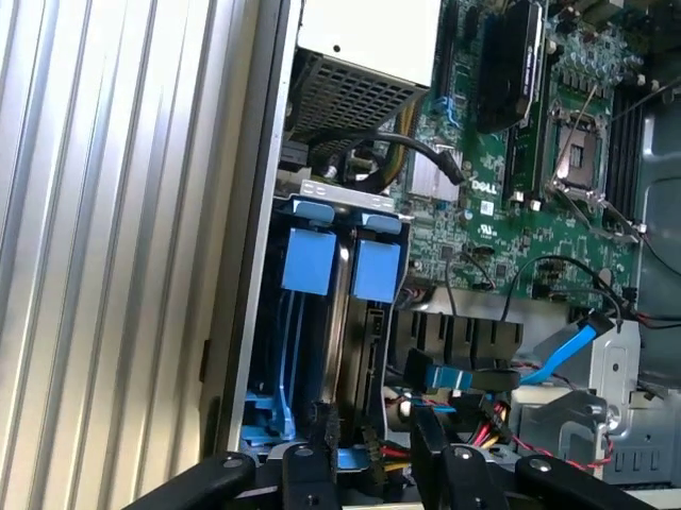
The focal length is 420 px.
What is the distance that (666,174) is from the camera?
415mm

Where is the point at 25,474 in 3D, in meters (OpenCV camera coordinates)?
(-0.212, 0.145, 0.279)

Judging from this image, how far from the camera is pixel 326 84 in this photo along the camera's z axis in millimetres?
196

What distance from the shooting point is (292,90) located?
19.7 cm

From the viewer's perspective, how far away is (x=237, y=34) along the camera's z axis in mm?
331

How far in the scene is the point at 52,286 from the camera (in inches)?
11.25

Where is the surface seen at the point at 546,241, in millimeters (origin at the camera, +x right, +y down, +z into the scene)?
(196, -17, 395)

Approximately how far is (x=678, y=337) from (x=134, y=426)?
46.9cm

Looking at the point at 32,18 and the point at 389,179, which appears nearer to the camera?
the point at 389,179

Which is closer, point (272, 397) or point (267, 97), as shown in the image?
point (267, 97)

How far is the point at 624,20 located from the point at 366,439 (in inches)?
19.58

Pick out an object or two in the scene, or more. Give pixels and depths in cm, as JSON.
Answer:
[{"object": "disk", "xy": [369, 339], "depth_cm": 19.2}]

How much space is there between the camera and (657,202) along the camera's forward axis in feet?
1.375

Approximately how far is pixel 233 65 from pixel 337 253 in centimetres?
22.2

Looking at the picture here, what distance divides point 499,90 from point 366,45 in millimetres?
189

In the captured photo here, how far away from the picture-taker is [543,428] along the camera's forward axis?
0.265 m

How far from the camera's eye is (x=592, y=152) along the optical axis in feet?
1.354

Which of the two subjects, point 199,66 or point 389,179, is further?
point 199,66
